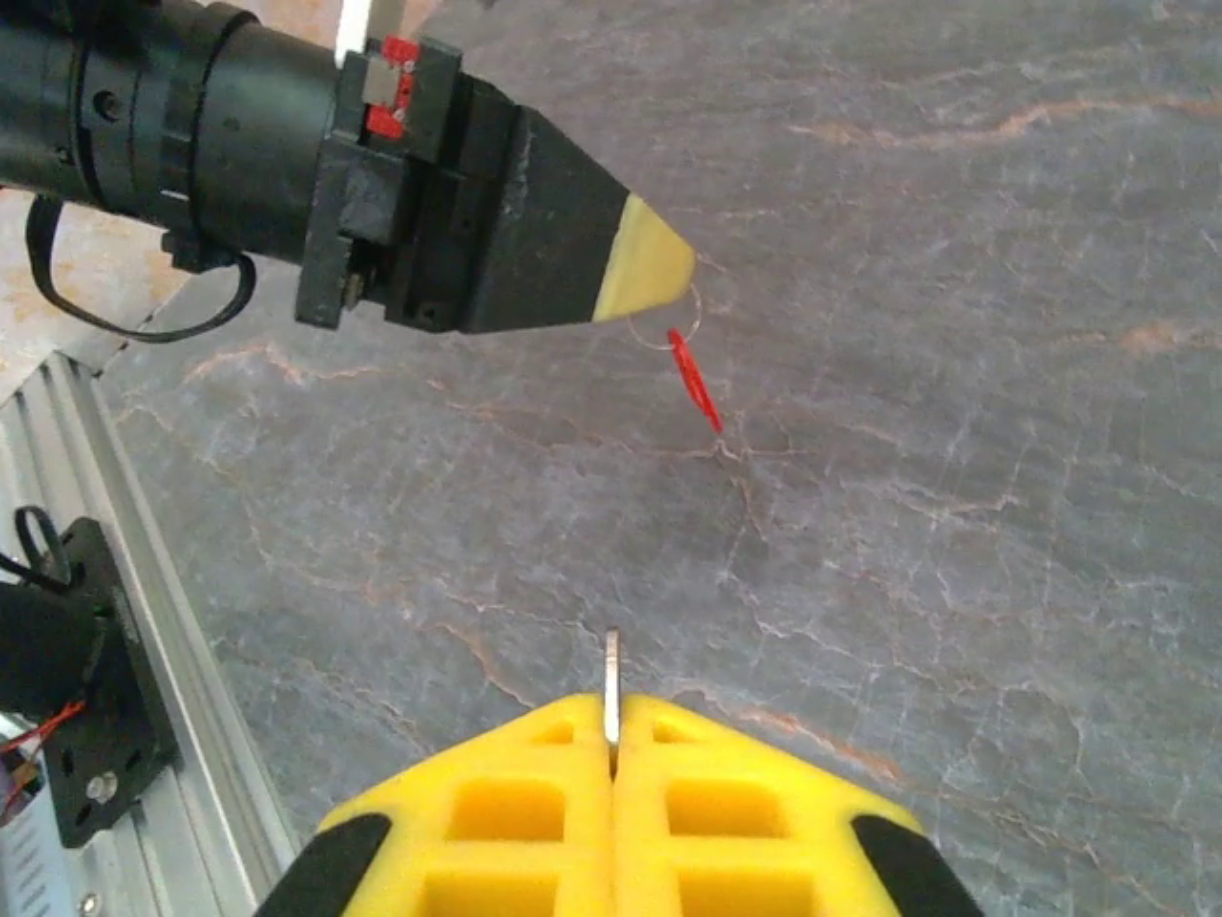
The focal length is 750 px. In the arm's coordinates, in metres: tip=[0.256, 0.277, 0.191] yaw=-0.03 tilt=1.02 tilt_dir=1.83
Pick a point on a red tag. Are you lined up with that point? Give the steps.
Red tag: at (694, 381)
Spot straight below the gripper: (858, 807)
Gap right in the picture ~ -0.041 m
Gap up in the picture ~ 0.164 m
Picture right, in the arm's axes = (cos(yaw), sin(yaw)) = (cos(-0.03), sin(-0.03)) = (1.000, -0.030)
Picture up, in the arm's axes = (-sin(yaw), cos(yaw)) = (0.030, 1.000)
Move = gap right * picture right + gap up * picture up = -0.041 * (1.000, -0.030) + 0.164 * (0.030, 1.000) = (-0.036, 0.165) m
Goal = tip + move = (0.256, 0.277) + (-0.036, 0.165) = (0.220, 0.442) m
Distance to move = sqrt((-0.036)**2 + 0.165**2) = 0.169 m
Lined up (within 0.02 m)? 0.169 >= 0.02, so no
